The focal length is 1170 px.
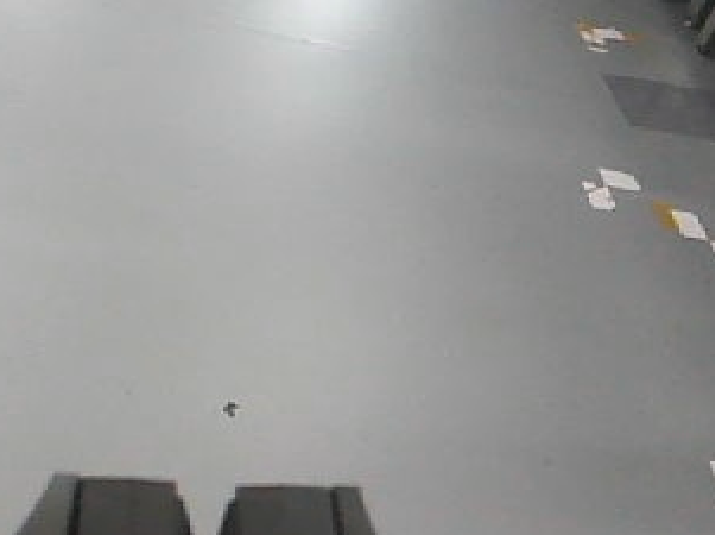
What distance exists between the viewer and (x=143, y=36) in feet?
6.319

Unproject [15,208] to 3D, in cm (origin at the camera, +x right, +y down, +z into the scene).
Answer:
(-45.8, -8.1, 154.4)

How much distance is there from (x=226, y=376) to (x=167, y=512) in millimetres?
1351

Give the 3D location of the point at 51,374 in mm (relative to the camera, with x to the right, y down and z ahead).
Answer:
(-363, 128, 1367)

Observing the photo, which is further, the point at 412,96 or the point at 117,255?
the point at 412,96

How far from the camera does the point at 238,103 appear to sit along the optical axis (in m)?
1.879

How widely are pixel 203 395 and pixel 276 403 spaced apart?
0.309 feet

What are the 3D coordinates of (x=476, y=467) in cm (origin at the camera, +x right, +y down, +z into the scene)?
(14.5, 24.9, 149.8)

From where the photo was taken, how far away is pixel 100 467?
1.298 metres

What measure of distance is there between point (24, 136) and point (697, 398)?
1013 millimetres

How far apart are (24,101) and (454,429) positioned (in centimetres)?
78.4

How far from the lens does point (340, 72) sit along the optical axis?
2.036 m

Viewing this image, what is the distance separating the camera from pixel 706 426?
1698 millimetres

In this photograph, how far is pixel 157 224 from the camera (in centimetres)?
161.6

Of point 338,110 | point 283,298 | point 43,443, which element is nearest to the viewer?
point 43,443

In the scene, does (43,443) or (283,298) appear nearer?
(43,443)

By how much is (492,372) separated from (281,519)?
152.7 cm

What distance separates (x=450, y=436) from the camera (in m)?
1.519

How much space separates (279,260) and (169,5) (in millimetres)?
612

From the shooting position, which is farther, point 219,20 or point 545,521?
point 219,20

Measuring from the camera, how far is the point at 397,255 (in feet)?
5.710

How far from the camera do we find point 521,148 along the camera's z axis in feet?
6.715

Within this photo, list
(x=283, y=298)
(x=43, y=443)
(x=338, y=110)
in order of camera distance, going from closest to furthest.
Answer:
(x=43, y=443), (x=283, y=298), (x=338, y=110)
